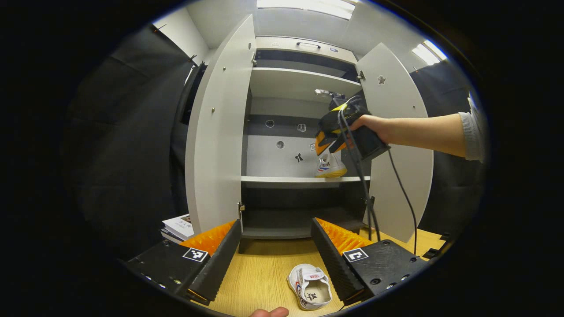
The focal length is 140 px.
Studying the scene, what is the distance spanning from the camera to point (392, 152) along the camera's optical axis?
1.038ft

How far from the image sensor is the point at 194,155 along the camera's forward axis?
13.2 centimetres

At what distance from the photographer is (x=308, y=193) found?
60.4 centimetres

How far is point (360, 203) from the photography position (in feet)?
1.466

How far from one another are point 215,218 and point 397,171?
444 millimetres

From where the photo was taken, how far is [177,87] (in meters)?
0.658

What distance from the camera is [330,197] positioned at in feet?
2.025

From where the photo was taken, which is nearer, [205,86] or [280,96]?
[205,86]

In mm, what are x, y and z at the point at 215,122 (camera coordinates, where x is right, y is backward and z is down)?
(-94, -182, -62)

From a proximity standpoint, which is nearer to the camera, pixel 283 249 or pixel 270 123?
pixel 283 249

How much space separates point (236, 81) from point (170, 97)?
0.764m

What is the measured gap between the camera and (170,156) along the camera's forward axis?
2.299 feet

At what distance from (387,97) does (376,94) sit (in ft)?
0.222

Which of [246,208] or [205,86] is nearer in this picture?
[205,86]

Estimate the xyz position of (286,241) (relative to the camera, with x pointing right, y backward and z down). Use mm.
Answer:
(24, -471, 359)

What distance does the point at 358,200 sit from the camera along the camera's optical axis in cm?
46.3

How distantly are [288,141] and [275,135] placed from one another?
72mm

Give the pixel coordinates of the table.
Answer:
[260,273]
